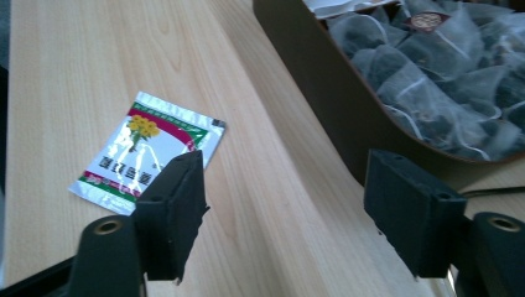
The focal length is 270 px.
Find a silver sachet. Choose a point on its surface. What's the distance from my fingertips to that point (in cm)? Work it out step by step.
Where the fingertips would meet: at (283, 164), depth ≈ 11.2 cm
Silver sachet: at (145, 151), depth ≈ 18.4 cm
Ahead = object depth - fingertip depth = 18.4 - 11.2 = 7.2 cm
Right of the fingertips ≈ -8.9 cm
Down from the fingertips ≈ -0.4 cm
Straight-line distance = sqrt(ahead^2 + right^2 + down^2) = sqrt(7.2^2 + (-8.9)^2 + (-0.4)^2) = 11.5 cm
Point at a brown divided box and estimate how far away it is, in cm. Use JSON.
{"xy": [322, 105], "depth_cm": 18.7}
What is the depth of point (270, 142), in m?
0.19
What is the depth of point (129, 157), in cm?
18.1
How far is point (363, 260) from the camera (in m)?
0.15
